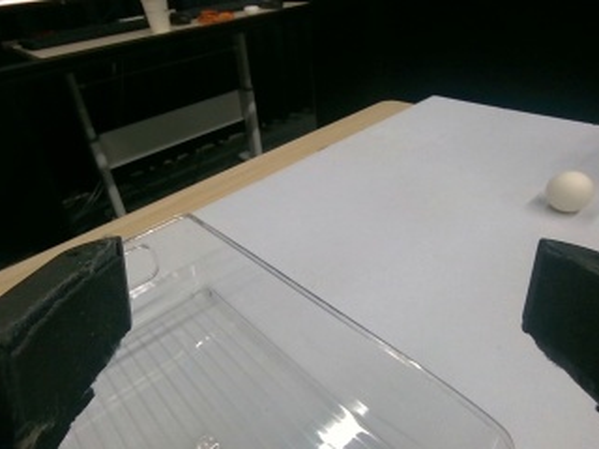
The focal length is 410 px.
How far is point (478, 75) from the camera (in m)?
0.842
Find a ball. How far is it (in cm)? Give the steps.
Location: (569, 191)
Opposite edges: (553, 176), (584, 206)
Size in the image = √((584 - 553)² + (206 - 176)²) = 43 px
Physical size ≈ 3.9 cm
Depth = focal length · physical size / size in the image = 410 · 3.9 / 43 = 37.2 cm
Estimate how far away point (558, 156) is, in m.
0.497
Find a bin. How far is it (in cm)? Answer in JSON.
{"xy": [268, 373], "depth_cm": 27.7}
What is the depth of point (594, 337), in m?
0.070
